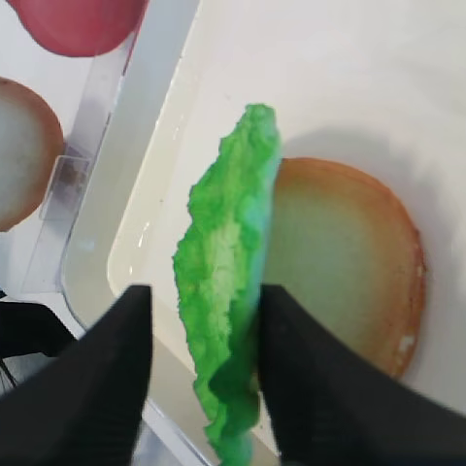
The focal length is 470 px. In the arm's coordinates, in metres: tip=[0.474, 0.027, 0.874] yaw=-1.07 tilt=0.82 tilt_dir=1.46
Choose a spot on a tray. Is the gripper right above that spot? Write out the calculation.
Tray: at (389, 87)
Going straight down, the gripper lands at: (203, 315)
Gap right in the image ~ 0.017 m
Gap up in the image ~ 0.079 m
Image right, in the arm's axes = (cos(yaw), sin(yaw)) = (cos(-1.07), sin(-1.07)) = (0.480, -0.877)
Image up, in the arm's axes = (-sin(yaw), cos(yaw)) = (0.877, 0.480)
Move = gap right * image right + gap up * image up = 0.017 * (0.480, -0.877) + 0.079 * (0.877, 0.480) = (0.077, 0.023) m
Target = tip + move = (0.474, 0.027) + (0.077, 0.023) = (0.551, 0.050) m
Distance to move = sqrt(0.077**2 + 0.023**2) = 0.080 m
Lined up (within 0.02 m)? 0.080 >= 0.02, so no
